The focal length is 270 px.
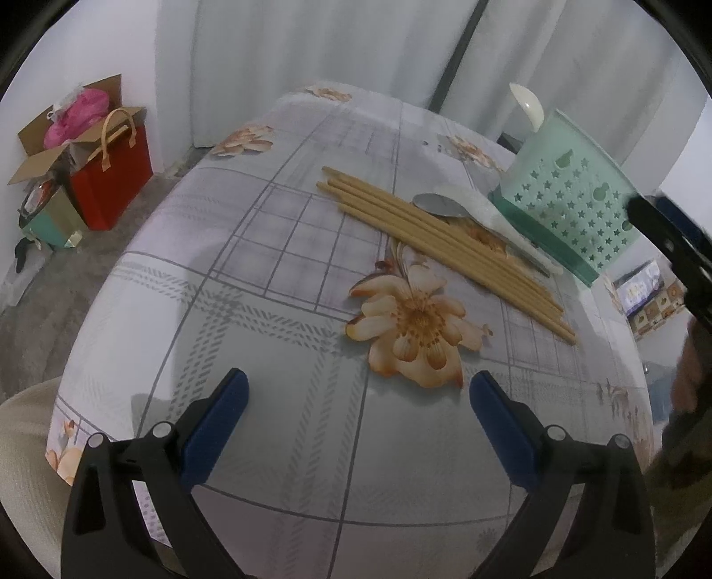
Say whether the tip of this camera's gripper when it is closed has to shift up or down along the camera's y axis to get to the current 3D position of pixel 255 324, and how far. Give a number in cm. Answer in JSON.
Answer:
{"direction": "up", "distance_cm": 2.3}

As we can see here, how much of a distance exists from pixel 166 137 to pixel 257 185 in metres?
1.025

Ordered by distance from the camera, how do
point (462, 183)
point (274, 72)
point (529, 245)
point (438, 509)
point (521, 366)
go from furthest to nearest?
point (274, 72) → point (462, 183) → point (529, 245) → point (521, 366) → point (438, 509)

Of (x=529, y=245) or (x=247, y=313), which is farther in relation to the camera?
(x=529, y=245)

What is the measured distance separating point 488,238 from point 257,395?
0.750 feet

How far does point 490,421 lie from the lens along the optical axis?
0.087m

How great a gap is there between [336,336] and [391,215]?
10.9 centimetres

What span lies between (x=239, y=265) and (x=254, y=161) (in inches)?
4.59

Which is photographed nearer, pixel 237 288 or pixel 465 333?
pixel 237 288

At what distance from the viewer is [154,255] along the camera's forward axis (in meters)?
0.129

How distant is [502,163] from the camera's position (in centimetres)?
40.7

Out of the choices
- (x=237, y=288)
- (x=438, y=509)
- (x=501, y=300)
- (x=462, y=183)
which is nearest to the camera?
(x=438, y=509)

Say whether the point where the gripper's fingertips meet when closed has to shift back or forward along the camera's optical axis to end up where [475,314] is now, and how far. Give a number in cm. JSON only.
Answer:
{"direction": "forward", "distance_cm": 4.6}

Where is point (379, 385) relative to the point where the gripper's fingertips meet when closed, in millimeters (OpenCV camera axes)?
(11, 8, 0)

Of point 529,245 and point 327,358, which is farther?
point 529,245

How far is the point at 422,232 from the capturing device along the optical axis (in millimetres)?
201

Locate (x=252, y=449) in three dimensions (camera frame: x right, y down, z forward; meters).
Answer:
(-0.044, 0.063, 0.097)

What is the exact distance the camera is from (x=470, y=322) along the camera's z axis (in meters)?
0.171

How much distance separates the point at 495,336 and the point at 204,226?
0.206 metres

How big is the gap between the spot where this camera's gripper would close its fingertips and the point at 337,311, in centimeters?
3.5

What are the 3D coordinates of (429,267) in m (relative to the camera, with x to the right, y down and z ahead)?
(0.050, -0.023, 0.187)

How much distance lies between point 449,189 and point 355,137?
0.125 m

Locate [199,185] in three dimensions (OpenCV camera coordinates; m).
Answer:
(-0.121, -0.087, 0.170)

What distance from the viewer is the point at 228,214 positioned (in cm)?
16.2

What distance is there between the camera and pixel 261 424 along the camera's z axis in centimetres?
10.4

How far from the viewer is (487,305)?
0.184 m

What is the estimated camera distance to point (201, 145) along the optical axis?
0.934 m
